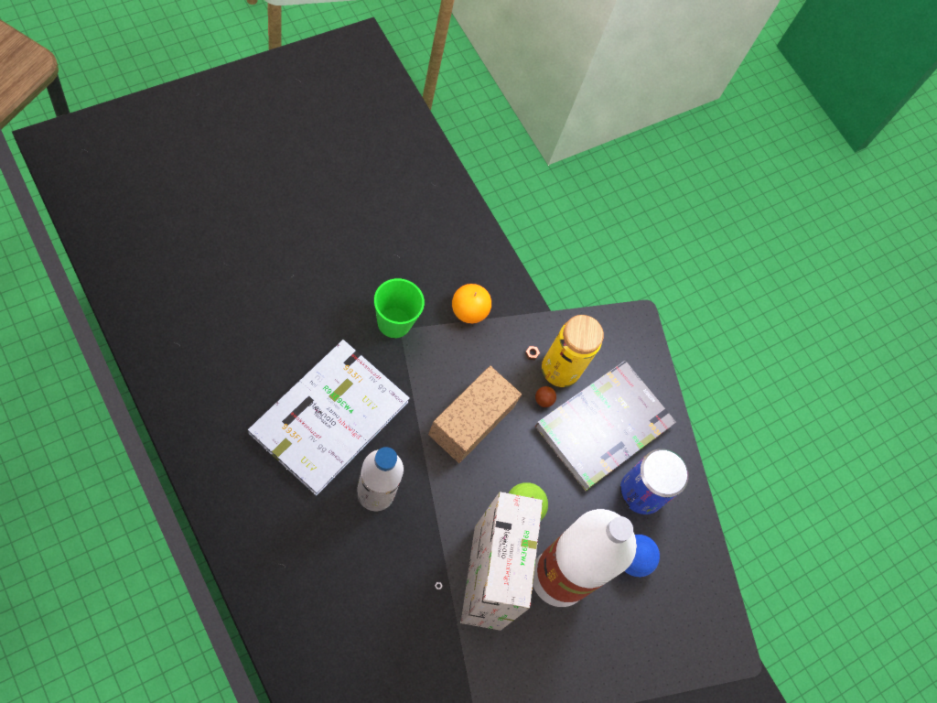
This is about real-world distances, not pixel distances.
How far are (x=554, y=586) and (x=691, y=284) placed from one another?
4.215 feet

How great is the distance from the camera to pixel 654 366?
5.608ft

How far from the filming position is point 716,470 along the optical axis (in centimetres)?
236.7

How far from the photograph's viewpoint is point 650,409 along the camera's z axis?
1.651 meters

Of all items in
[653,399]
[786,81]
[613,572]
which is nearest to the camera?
[613,572]

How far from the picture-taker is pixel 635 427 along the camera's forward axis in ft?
5.364

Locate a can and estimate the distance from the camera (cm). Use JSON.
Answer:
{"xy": [654, 481], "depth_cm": 151.0}

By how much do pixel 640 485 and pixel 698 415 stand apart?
36.84 inches

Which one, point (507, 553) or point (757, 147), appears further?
point (757, 147)

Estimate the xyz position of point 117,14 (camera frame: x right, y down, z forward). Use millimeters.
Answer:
(-880, -846, 2591)

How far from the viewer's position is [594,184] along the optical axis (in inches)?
103.22

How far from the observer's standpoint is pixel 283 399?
1.565m

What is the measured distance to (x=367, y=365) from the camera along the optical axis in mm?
1609

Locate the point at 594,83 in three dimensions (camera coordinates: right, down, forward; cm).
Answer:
(28.6, -60.9, 234.8)

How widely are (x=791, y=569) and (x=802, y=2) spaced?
1.665 metres

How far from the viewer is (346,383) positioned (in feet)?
5.223

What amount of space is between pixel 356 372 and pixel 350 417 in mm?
76

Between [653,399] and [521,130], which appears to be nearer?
[653,399]

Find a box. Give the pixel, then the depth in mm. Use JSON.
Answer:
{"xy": [474, 414], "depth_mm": 1556}
